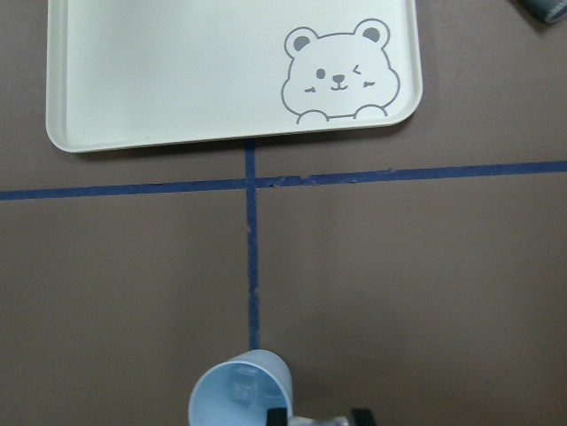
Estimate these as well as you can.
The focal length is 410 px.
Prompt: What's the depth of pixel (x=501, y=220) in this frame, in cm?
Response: approximately 36.3 cm

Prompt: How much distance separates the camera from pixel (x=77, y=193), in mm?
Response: approximately 428 mm

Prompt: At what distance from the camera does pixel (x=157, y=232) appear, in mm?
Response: approximately 410 mm

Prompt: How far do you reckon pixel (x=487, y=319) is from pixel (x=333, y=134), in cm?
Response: approximately 21.5 cm

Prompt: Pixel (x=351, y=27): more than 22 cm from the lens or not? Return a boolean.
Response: true

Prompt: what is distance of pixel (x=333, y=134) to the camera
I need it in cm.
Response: approximately 39.3 cm

